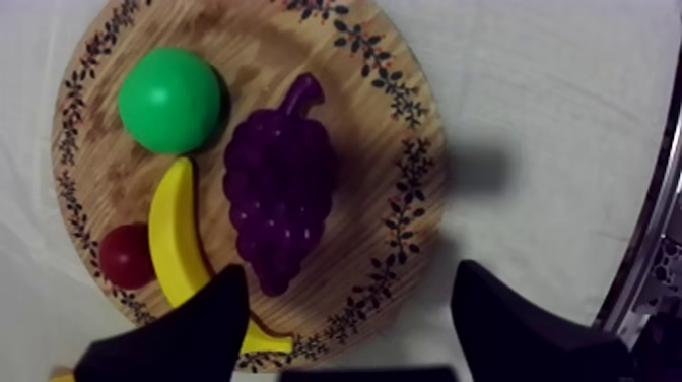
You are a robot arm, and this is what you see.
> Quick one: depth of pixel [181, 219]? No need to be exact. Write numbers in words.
two hundred fifty-five millimetres
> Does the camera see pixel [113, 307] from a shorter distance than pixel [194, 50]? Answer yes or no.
no
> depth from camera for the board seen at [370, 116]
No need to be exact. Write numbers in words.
two hundred forty-one millimetres
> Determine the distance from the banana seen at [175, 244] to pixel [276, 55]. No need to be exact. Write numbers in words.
one hundred forty-five millimetres
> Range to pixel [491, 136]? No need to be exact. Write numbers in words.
two hundred forty millimetres
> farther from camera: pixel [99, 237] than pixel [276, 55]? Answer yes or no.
yes
